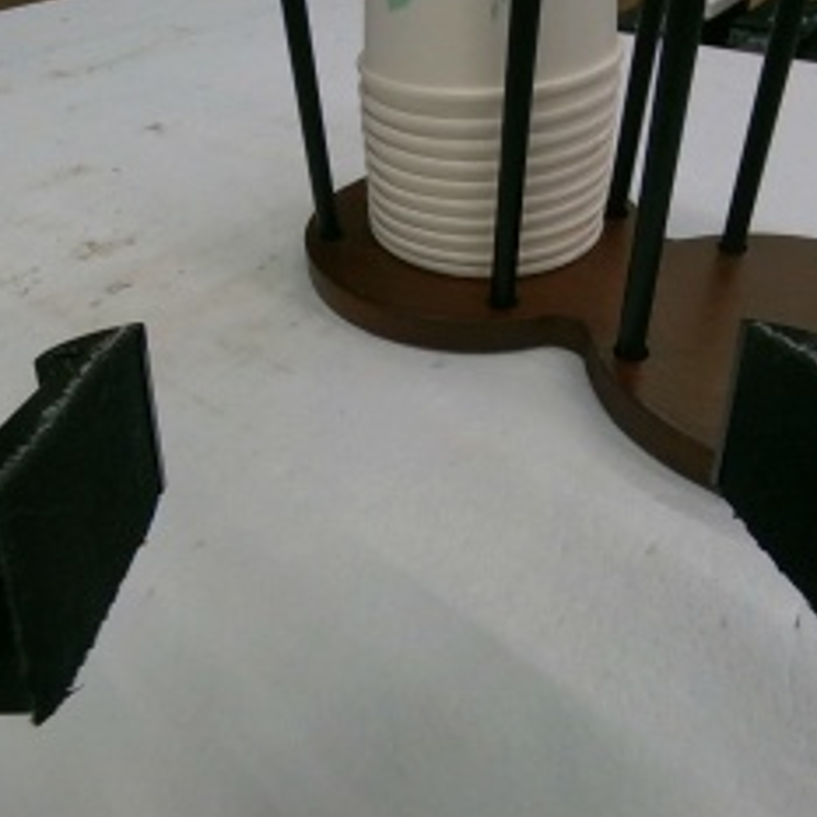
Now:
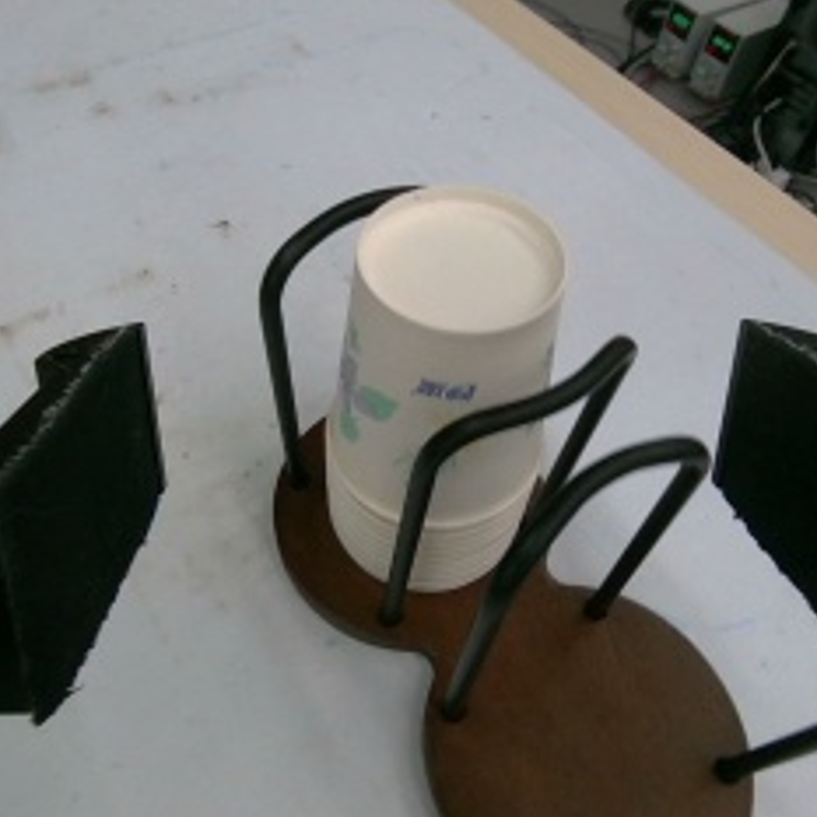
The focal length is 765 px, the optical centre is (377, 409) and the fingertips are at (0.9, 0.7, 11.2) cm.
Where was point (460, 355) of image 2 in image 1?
out of view
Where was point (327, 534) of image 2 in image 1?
[393, 264]
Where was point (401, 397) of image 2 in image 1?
out of view
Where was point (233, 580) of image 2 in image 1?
[285, 344]
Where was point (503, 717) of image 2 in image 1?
[699, 346]
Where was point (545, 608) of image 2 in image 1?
[677, 259]
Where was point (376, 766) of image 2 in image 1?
[563, 449]
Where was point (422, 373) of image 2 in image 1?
out of view
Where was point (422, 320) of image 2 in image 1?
out of view
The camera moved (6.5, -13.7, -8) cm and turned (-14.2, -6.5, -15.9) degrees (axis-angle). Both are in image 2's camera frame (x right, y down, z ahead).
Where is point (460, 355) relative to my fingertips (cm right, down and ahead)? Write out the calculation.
Match in image 1: out of view, so can't triangulate
Depth: about 18.1 cm
Right of the camera = (x - centre x) * depth / focal length = (460 - 377) * 18.1 / 765 = 2.0 cm
Down from the camera = (y - centre y) * depth / focal length = (355 - 409) * 18.1 / 765 = -1.3 cm
From the fingertips = (right, down, depth) - fingertips = (2.0, -1.3, 18.1) - (0.9, 0.7, 11.2) = (1.1, -2.0, 6.9) cm
If I closed now, would that point be between the fingertips? no
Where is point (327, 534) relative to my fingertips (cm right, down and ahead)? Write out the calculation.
Match in image 1: (393, 264)
Lens distortion: small
Without the rotation = (393, 264) rotated by (14.2, 6.5, 15.9) degrees = (556, 77)
Disparity in y = 77 - 534 = -457 px
Pixels from centre = 77 - 409 = -332 px
Depth = (focal length * move down - pixels from centre * move ahead) / disparity = (765 * (-13.7) - (-332) * (-8)) / (-457) = (-10480.5 - 2656) / (-457) = -13136.5 / (-457) = 28.7 cm
Right of the camera = (x - centre x) * depth / focal length = (327 - 377) * 28.7 / 765 = -1.9 cm
Down from the camera = (y - centre y) * depth / focal length = (534 - 409) * 28.7 / 765 = 4.7 cm
From the fingertips = (right, down, depth) - fingertips = (-1.9, 4.7, 28.7) - (0.9, 0.7, 11.2) = (-2.8, 4.0, 17.5) cm
If I closed now, would that point be between the fingertips? no
